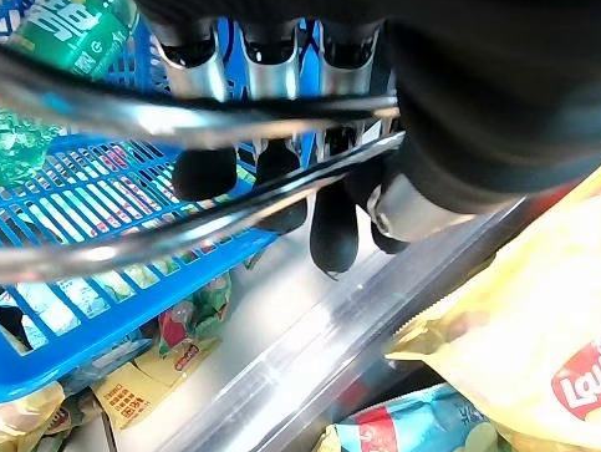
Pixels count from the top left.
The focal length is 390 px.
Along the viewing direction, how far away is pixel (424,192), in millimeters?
Approx. 88 mm.
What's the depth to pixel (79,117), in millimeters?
Approx. 69 mm.
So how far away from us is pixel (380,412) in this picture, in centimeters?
Approx. 31.9 cm.
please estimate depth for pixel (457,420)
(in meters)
Approx. 0.328 m.
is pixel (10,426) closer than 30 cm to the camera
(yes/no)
No.
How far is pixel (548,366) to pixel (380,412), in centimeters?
Approx. 13.1 cm.
